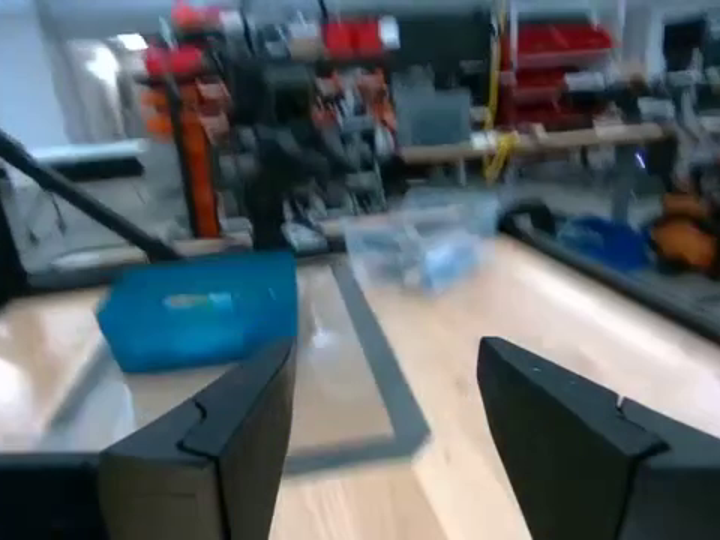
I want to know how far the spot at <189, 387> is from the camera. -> 42.5cm.
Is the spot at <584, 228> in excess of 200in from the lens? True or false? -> False.
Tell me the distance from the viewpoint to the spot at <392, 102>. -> 226.9cm.
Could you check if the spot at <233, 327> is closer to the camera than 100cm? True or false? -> True.
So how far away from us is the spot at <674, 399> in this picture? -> 37.1cm.
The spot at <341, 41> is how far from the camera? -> 216.6cm.
